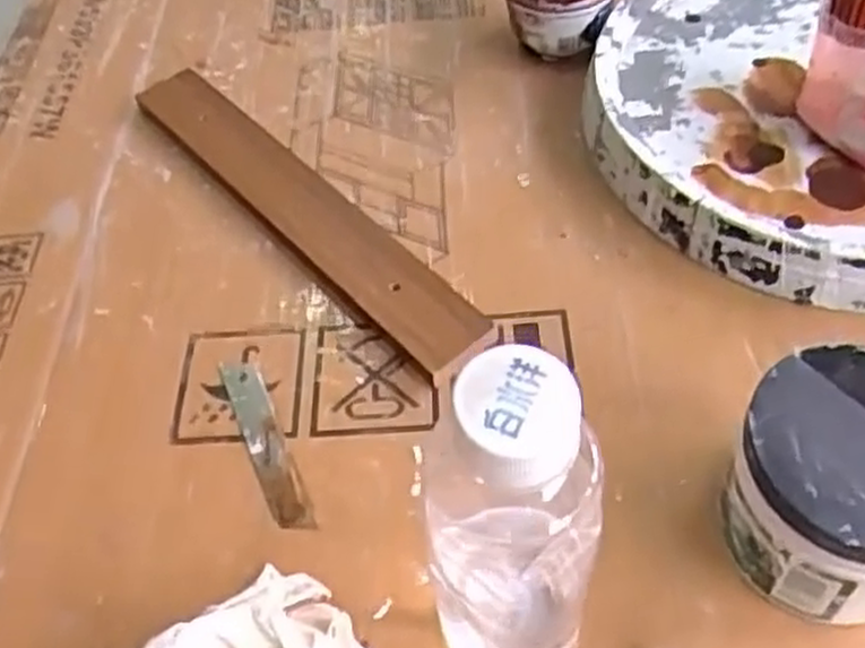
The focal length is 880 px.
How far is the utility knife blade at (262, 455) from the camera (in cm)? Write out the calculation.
Edge pixels: (235, 363), (298, 529)
Real span ≈ 8.4 cm
Apparent span = √((298 - 235)² + (529 - 363)²) = 178 px
Depth = focal length · real span / apparent span = 880 · 8.4 / 178 = 41.5 cm
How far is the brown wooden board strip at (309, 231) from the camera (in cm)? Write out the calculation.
Edge pixels: (163, 79), (470, 357)
Real span ≈ 24.0 cm
Apparent span = √((470 - 163)² + (357 - 79)²) = 414 px
Depth = focal length · real span / apparent span = 880 · 24.0 / 414 = 51.0 cm
